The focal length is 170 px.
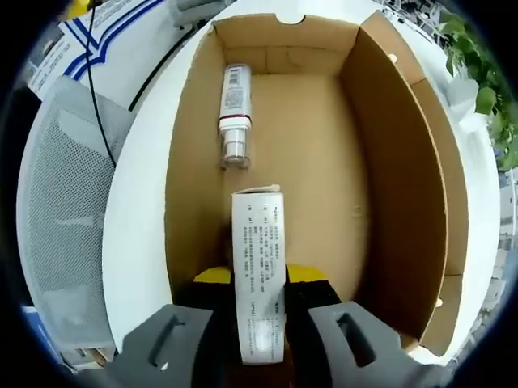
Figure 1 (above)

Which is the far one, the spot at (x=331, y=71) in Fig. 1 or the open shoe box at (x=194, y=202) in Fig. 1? spot at (x=331, y=71) in Fig. 1
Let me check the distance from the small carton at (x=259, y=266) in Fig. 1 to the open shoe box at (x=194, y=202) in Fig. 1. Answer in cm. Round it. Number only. 5
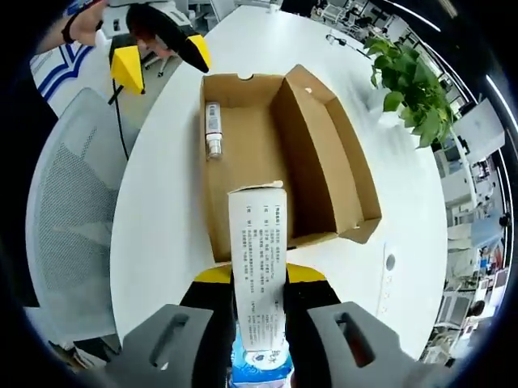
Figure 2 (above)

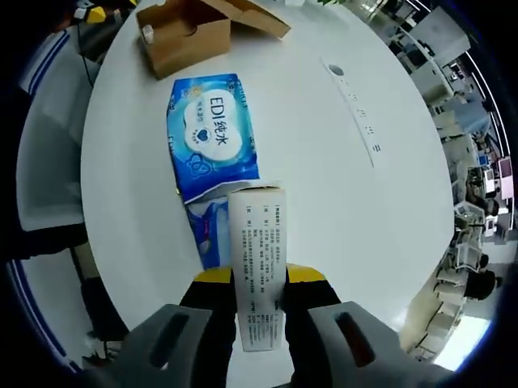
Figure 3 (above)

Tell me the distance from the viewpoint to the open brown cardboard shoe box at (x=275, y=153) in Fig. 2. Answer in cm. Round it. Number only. 31
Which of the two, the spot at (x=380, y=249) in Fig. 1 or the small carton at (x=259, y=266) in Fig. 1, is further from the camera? spot at (x=380, y=249) in Fig. 1
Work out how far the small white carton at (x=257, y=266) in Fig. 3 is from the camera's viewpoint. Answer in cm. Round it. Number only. 8
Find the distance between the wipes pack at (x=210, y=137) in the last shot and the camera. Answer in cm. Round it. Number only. 20
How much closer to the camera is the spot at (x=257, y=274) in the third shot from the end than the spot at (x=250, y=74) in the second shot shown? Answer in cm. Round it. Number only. 30
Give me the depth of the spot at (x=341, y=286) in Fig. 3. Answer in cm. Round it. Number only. 25
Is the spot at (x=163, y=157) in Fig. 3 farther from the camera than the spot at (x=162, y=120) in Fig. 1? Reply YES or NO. YES
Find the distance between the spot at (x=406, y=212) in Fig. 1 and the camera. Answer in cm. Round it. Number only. 9
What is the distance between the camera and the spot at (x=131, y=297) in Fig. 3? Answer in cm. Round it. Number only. 19
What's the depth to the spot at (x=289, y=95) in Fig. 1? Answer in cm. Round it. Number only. 17
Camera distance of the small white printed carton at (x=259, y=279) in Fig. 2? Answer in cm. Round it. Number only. 8
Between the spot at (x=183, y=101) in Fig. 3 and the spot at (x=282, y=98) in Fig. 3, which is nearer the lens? spot at (x=183, y=101) in Fig. 3
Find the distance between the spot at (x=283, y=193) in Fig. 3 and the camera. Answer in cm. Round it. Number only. 8
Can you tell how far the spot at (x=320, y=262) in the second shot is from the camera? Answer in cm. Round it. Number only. 27
